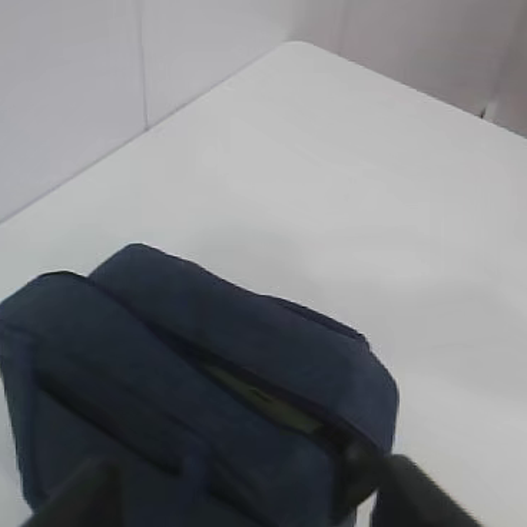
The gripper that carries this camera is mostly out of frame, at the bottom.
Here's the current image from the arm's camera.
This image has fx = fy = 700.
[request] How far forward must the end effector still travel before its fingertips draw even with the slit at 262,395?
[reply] Still 232 millimeters.
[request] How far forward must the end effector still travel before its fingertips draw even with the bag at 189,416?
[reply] Still 207 millimeters.
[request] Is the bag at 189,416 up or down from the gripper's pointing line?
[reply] Move down.
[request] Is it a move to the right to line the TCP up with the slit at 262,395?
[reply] Yes.
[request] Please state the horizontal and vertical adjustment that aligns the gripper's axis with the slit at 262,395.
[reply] You'd move 12 millimeters right and 98 millimeters down.
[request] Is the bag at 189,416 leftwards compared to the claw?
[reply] Yes.
